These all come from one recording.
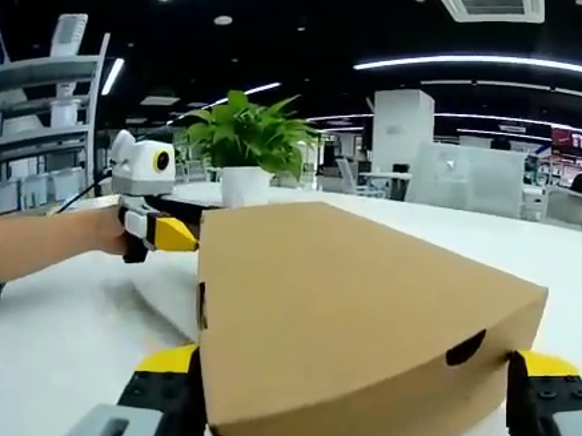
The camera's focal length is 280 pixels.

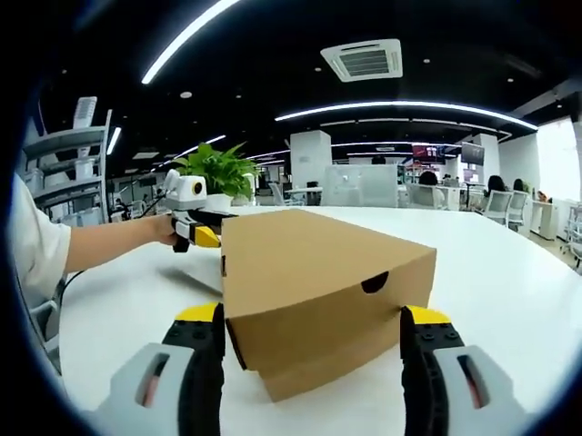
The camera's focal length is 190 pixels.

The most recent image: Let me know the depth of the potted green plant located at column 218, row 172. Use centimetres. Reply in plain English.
It's about 64.1cm away.
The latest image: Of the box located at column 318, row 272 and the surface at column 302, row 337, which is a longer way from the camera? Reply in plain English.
The more distant is the box located at column 318, row 272.
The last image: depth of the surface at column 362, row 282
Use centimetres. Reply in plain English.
9.9cm from the camera.
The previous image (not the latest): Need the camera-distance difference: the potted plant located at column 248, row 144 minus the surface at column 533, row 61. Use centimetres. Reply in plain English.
My estimate is -137.4cm.
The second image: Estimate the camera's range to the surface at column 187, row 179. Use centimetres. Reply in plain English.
28.9cm.
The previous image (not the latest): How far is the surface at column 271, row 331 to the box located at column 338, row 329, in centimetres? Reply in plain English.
approx 2.4cm
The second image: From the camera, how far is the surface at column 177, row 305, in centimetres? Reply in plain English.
The depth is 20.6cm.
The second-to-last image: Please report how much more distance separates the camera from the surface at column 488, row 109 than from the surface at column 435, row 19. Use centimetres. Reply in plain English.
Just about 206.4cm.
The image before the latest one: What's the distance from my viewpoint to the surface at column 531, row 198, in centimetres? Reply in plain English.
Roughly 197.3cm.
